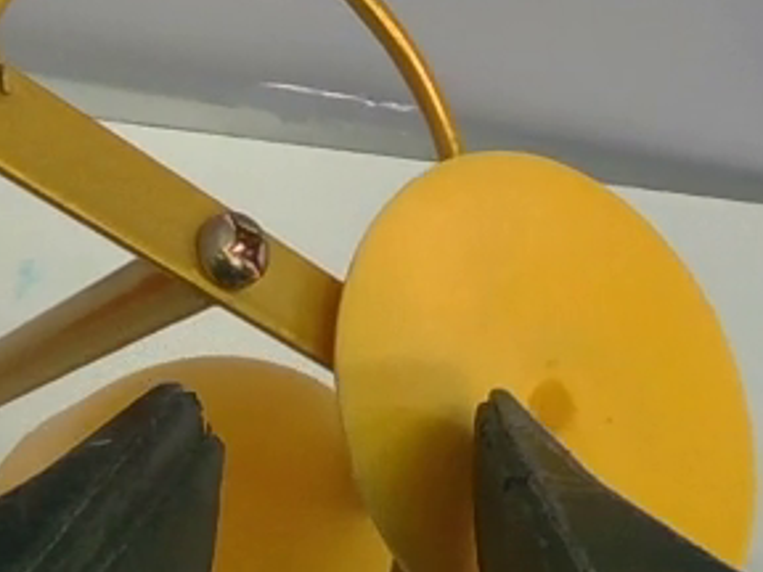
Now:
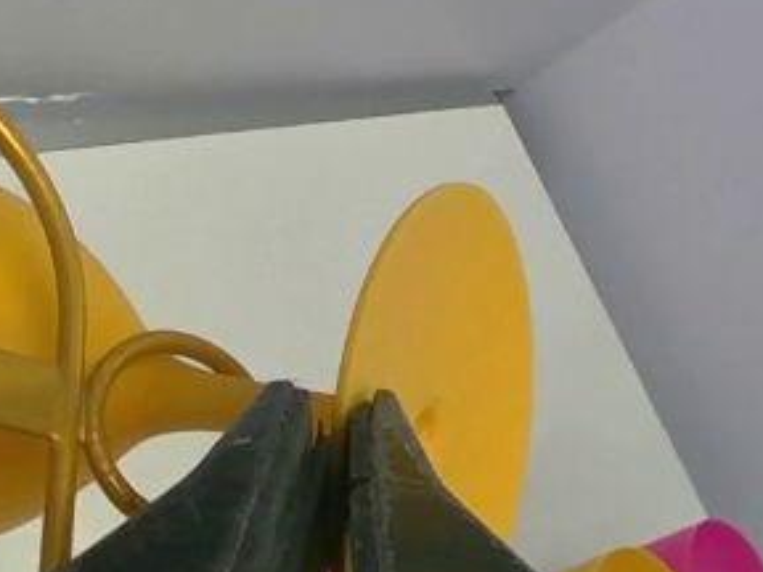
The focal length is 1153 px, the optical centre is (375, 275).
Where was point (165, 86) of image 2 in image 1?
[491, 115]
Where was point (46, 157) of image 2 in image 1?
[370, 158]
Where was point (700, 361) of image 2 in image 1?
out of view
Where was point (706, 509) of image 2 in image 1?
out of view
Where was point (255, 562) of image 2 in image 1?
on the gripper
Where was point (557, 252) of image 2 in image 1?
out of view
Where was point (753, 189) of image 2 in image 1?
out of view
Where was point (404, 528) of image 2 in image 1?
on the gripper
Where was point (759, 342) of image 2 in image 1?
out of view
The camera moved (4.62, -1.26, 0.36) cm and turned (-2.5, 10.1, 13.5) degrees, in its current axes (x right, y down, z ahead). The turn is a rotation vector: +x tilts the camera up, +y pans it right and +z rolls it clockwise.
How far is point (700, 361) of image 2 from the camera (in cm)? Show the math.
In image 1: out of view, so can't triangulate
Depth by eye ≈ 93.8 cm
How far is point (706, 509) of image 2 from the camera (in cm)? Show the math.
In image 1: out of view, so can't triangulate
Depth by eye ≈ 91.7 cm
